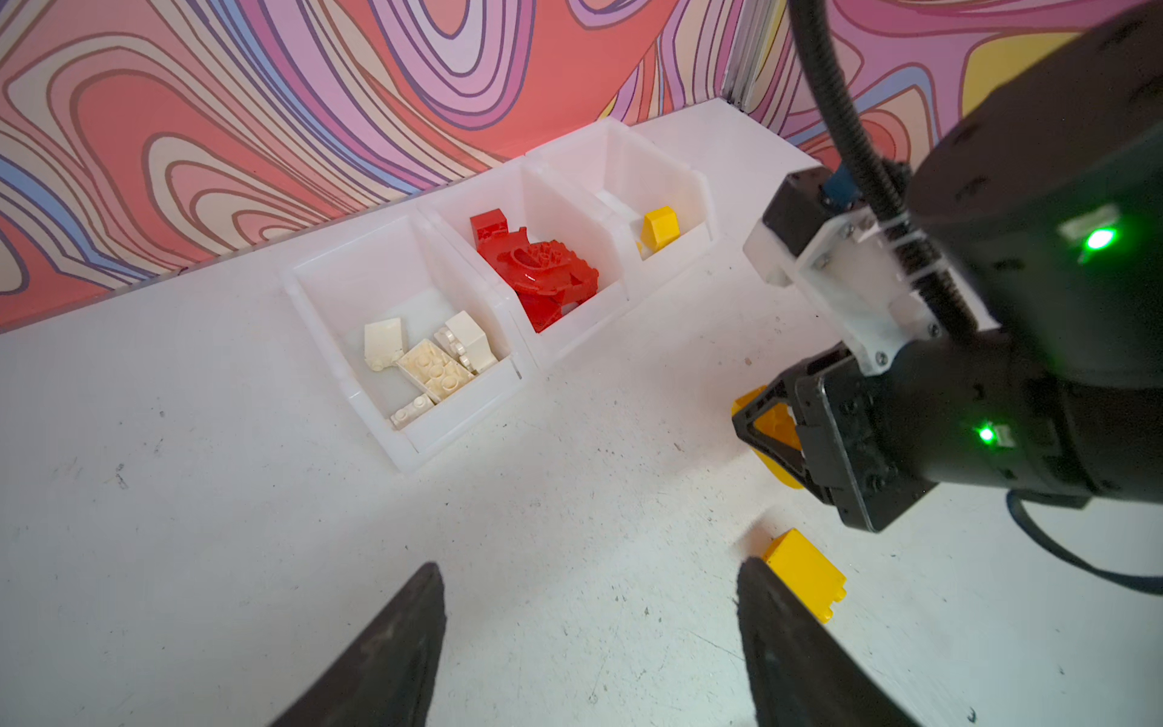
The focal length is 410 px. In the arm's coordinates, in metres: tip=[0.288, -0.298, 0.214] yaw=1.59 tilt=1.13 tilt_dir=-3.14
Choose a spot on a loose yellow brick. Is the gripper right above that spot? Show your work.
Loose yellow brick: pixel (806, 576)
Where the gripper would land: (567, 660)
Error right in the image ≈ 0.148 m
Error up in the image ≈ 0.037 m
Image right, in the arm's axes = (cos(yaw), sin(yaw)) = (cos(1.59), sin(1.59)) = (-0.019, 1.000)
Image up, in the arm's axes = (-sin(yaw), cos(yaw)) = (-1.000, -0.019)
Move = error right * image right + error up * image up = 0.148 * (-0.019, 1.000) + 0.037 * (-1.000, -0.019) = (-0.040, 0.147) m
Target = tip + move = (0.288, -0.298) + (-0.040, 0.147) = (0.248, -0.151) m
Length of the move = sqrt((-0.040)^2 + 0.147^2) = 0.152 m
Lined up (within 0.02 m)? 0.152 >= 0.02, so no
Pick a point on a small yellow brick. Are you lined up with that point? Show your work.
Small yellow brick: pixel (659, 228)
Where the gripper would land: (567, 660)
Error right in the image ≈ 0.091 m
Error up in the image ≈ 0.353 m
Image right, in the arm's axes = (cos(yaw), sin(yaw)) = (cos(1.59), sin(1.59)) = (-0.019, 1.000)
Image up, in the arm's axes = (-sin(yaw), cos(yaw)) = (-1.000, -0.019)
Move = error right * image right + error up * image up = 0.091 * (-0.019, 1.000) + 0.353 * (-1.000, -0.019) = (-0.355, 0.084) m
Target = tip + move = (0.288, -0.298) + (-0.355, 0.084) = (-0.067, -0.214) m
Length of the move = sqrt((-0.355)^2 + 0.084^2) = 0.365 m
Lined up (within 0.02 m)? 0.365 >= 0.02, so no
